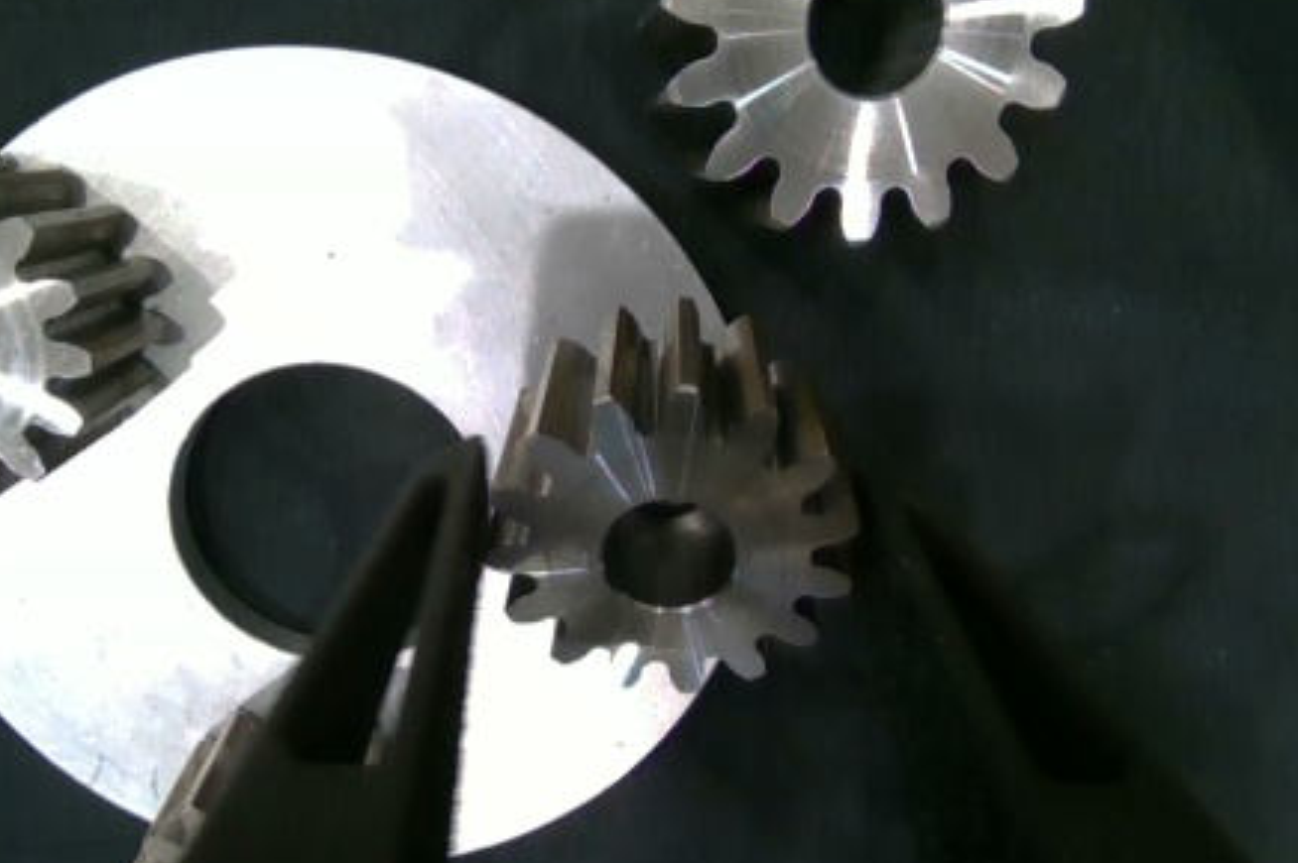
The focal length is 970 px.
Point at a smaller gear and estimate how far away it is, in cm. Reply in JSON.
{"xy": [662, 516], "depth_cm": 11.4}
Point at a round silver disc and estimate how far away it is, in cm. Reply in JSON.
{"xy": [203, 694], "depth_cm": 16.4}
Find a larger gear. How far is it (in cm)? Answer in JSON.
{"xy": [867, 81], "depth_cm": 12.4}
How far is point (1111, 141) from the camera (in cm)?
14.6
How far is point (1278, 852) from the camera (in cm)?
19.9
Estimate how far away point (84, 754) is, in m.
0.167
